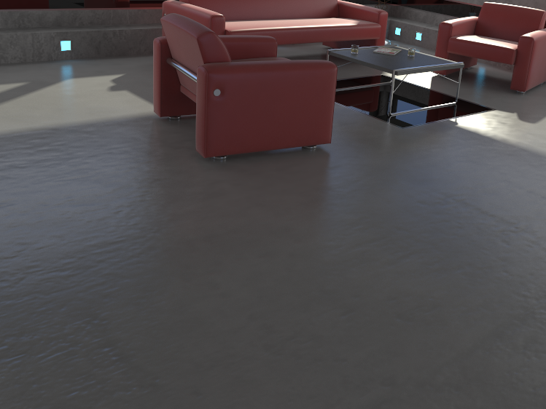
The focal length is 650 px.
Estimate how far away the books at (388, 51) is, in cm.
681.0
